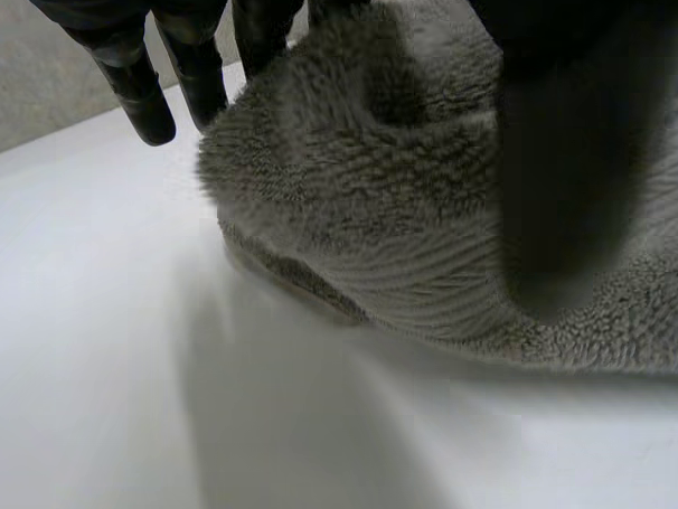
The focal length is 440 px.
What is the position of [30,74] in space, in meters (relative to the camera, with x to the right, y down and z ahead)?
(-0.387, -0.227, 0.552)

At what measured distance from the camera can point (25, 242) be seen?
37.7 cm

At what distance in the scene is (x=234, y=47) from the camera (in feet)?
2.07

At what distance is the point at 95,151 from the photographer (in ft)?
1.64

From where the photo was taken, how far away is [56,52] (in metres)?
0.55

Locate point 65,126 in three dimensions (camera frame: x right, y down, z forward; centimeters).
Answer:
(-36.9, -17.2, 59.3)

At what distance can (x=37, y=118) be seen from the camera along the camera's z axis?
1.895 ft

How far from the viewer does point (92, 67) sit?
575 millimetres

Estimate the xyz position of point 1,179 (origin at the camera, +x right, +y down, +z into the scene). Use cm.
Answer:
(-38.7, -8.6, 50.4)

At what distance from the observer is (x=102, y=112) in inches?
23.75

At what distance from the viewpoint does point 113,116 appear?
581 mm

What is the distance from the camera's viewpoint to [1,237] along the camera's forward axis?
1.288ft
